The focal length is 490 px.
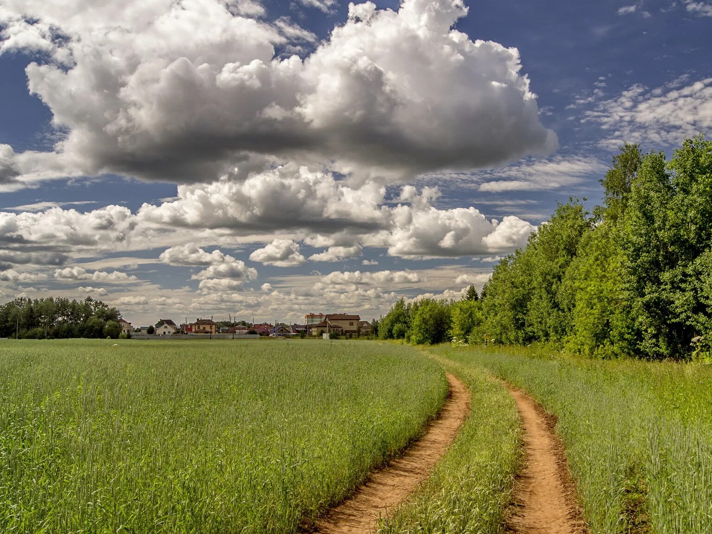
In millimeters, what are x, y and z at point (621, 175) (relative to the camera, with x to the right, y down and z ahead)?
(24995, -8624, 44136)

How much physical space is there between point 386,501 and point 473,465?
5.37ft

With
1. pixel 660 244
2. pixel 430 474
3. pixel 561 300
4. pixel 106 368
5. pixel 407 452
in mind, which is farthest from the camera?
pixel 561 300

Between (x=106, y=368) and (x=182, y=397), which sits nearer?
(x=182, y=397)

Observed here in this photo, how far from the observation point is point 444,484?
7648 mm

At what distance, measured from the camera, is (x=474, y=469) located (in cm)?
828

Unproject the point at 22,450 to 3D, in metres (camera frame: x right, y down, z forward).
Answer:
(-5.15, 2.87, 8.11)

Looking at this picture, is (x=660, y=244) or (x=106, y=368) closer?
(x=106, y=368)

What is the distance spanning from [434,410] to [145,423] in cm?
896

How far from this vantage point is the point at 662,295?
2417cm

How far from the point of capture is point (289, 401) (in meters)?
14.3

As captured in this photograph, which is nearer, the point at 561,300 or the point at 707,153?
the point at 707,153

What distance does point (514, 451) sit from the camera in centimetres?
997

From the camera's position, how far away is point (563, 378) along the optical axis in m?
19.2

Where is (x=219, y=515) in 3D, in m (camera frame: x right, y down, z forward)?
(-1.73, 3.20, 6.48)

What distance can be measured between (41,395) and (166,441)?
697cm

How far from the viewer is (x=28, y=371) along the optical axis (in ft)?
61.4

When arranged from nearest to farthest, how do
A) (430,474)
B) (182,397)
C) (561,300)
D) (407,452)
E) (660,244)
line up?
(430,474) < (407,452) < (182,397) < (660,244) < (561,300)

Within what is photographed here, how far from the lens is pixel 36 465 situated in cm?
787

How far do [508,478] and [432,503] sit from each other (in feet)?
7.34

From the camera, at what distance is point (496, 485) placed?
7.71 m

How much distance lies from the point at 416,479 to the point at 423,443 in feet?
9.97

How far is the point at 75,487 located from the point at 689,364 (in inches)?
816
